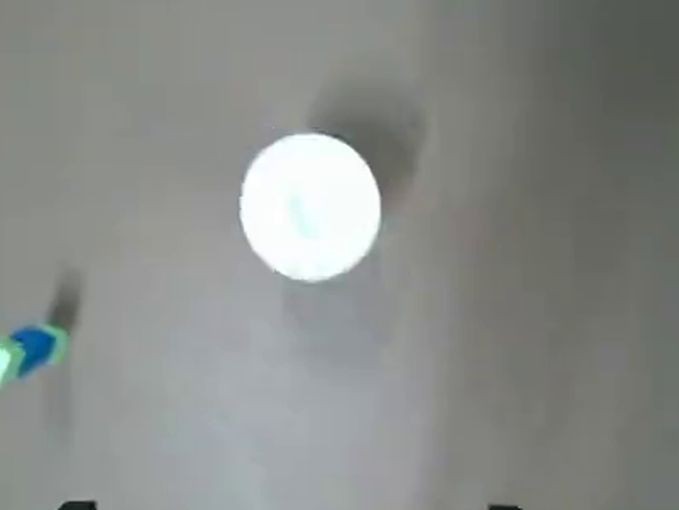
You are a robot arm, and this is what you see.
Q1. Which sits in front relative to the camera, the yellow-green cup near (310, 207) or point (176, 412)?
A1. the yellow-green cup near (310, 207)

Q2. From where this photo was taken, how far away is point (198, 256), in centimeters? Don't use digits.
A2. forty-five centimetres

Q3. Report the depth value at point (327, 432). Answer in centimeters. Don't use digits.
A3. forty-four centimetres

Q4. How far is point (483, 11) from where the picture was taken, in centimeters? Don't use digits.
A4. forty-two centimetres

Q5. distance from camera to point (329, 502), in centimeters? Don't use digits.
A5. forty-four centimetres

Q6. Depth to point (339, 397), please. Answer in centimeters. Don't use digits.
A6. forty-four centimetres

